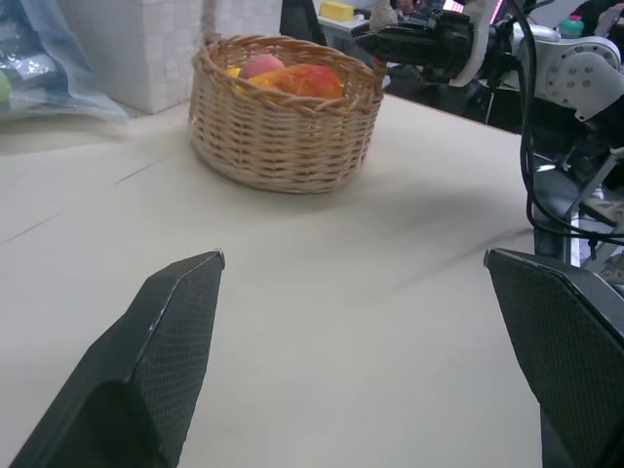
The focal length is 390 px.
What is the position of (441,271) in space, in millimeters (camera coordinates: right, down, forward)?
(115, 33, 343)

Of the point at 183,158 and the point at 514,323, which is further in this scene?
the point at 183,158

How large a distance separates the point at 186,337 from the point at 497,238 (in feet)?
1.309

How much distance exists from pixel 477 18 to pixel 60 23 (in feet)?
1.373

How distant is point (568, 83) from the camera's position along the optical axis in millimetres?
346

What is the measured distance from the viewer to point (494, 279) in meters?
0.099

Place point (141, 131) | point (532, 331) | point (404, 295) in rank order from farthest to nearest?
point (141, 131)
point (404, 295)
point (532, 331)

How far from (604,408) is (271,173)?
323 mm

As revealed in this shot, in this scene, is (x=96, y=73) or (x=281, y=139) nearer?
(x=281, y=139)

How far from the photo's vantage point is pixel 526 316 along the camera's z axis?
0.271ft

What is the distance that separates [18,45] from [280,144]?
28.8 cm

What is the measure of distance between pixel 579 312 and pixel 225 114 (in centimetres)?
32.4

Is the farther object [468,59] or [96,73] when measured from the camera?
[96,73]

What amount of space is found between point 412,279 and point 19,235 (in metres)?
0.312

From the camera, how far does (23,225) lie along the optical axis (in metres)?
0.296

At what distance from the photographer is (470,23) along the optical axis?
1.103ft

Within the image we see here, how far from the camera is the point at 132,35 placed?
0.431 m

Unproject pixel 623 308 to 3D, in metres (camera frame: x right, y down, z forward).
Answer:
(0.052, 0.012, 0.064)

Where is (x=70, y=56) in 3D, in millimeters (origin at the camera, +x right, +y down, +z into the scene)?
(-259, -193, 407)

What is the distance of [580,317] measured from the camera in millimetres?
66

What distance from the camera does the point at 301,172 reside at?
366 mm

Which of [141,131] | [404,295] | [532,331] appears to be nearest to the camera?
[532,331]

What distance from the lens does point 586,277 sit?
0.072m
